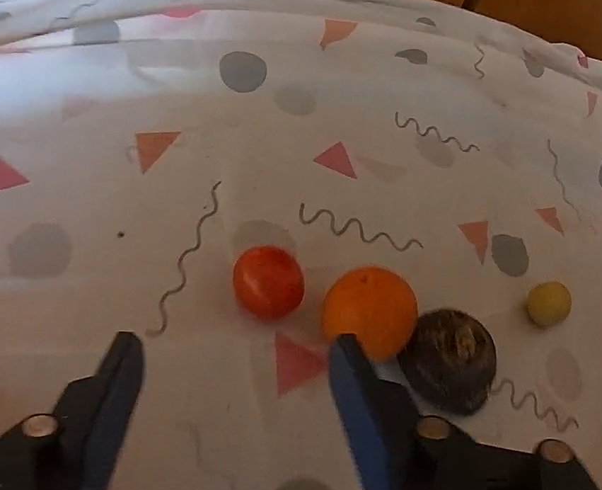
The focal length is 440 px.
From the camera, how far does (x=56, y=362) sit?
0.474 feet

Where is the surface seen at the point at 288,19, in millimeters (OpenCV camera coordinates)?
(-4, -152, 267)

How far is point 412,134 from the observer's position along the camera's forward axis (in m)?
0.288

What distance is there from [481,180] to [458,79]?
0.304ft

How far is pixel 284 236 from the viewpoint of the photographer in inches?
8.30

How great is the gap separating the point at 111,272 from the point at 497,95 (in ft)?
1.067

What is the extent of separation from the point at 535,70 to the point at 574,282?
0.691 feet

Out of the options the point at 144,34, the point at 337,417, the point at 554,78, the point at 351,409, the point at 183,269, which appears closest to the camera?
the point at 351,409

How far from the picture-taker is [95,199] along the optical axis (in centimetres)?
19.2

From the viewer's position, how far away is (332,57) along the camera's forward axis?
11.27 inches

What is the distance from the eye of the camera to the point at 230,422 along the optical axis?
0.502 ft

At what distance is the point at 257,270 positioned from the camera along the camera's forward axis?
0.173m

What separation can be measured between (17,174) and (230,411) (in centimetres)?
15.7

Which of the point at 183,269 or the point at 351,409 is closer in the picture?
the point at 351,409

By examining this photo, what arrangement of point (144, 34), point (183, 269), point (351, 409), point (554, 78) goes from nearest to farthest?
1. point (351, 409)
2. point (183, 269)
3. point (144, 34)
4. point (554, 78)

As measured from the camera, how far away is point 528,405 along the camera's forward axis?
0.191m

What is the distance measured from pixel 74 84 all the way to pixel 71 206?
0.089 metres

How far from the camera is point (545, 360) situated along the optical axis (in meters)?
0.210

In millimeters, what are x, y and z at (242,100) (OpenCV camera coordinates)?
(-35, -90, 259)

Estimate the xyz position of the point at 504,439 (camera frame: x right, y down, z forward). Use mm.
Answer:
(100, 92, 177)

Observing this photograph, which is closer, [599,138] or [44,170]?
[44,170]

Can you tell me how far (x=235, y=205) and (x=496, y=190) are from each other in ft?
0.601

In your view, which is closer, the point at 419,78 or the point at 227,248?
the point at 227,248
